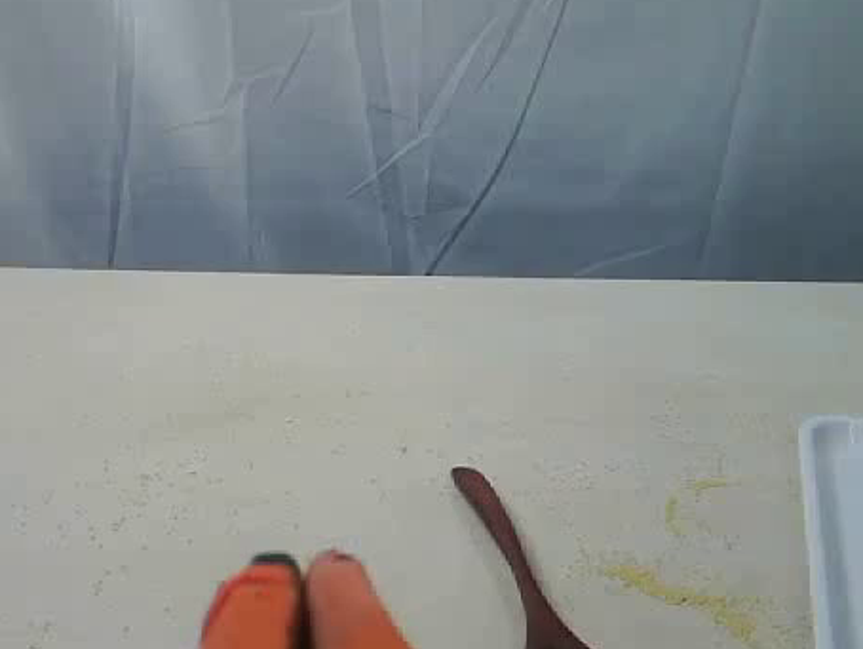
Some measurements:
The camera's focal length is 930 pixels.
Looking at the wrist camera feed, what's the up/down separation between the spoon at pixel (552, 627) and the gripper's pointing line?
(1) 0.15 metres down
(2) 0.15 metres up
1
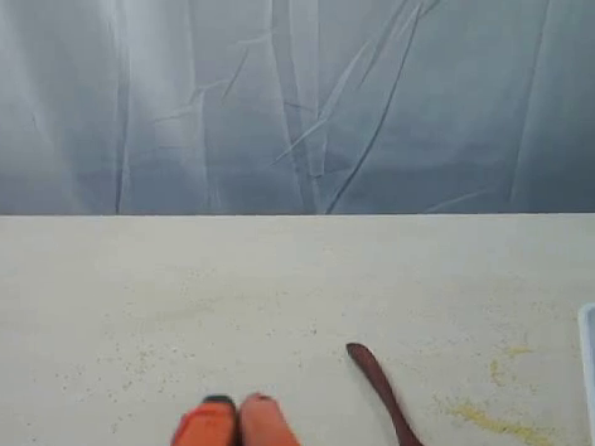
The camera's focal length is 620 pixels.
Looking at the wrist camera feed, what's the up/down separation between the wooden spoon at pixel (415, 444) and the gripper's pointing line?
(1) 0.15 metres down
(2) 0.15 metres up
1
